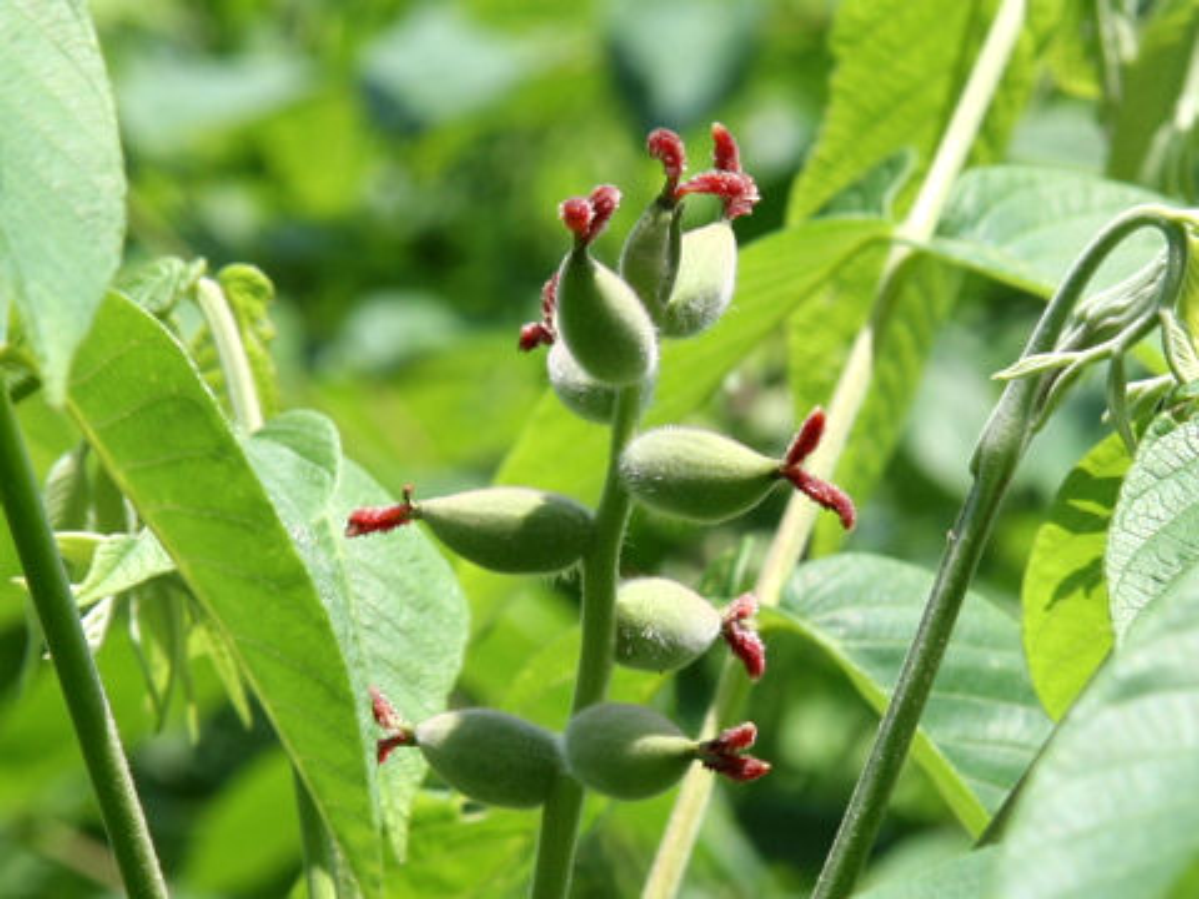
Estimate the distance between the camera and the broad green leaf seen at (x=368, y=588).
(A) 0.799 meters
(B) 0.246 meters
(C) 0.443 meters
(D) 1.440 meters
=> B
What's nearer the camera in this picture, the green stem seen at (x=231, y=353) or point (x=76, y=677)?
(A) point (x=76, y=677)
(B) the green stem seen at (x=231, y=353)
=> A
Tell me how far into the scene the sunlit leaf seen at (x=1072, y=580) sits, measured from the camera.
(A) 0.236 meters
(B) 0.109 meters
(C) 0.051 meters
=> A
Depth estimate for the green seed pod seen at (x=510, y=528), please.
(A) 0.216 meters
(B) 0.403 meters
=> A
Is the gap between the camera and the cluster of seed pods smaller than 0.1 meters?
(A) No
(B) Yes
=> A
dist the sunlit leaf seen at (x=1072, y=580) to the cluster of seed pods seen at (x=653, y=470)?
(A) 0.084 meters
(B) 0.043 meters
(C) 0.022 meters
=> B
